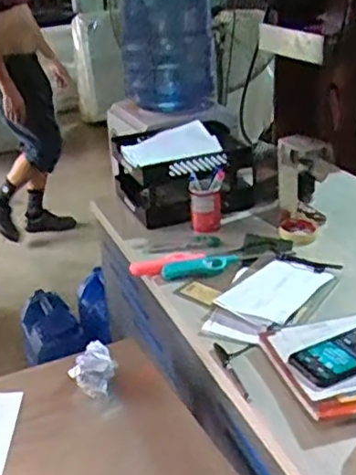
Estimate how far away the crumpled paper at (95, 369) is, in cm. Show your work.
Opposite edges: (108, 348), (76, 384)
Actual size ≈ 8.8 cm
Size in the image = √((108 − 76)² + (384 − 348)²) = 48 px
Focal length ≈ 640 px
Distance from the camera = focal length × actual size / size in the image = 640 × 8.8 / 48 = 117.3 cm
